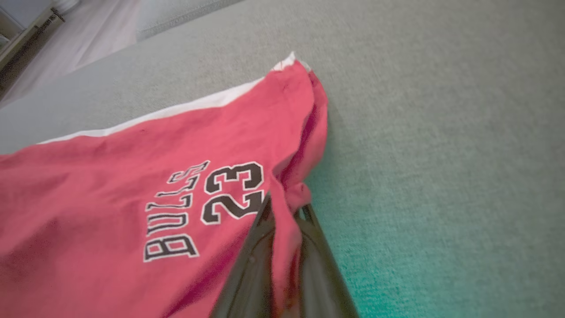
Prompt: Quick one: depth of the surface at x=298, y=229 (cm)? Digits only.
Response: 7.4

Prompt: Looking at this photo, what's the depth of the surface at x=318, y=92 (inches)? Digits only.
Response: 5.3

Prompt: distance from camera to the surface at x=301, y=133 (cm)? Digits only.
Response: 11.2

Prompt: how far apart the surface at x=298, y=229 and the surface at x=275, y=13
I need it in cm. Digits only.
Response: 24.0

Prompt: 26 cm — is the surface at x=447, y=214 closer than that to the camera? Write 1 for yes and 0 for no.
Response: 1

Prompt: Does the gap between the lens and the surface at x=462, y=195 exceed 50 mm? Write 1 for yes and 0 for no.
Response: 1

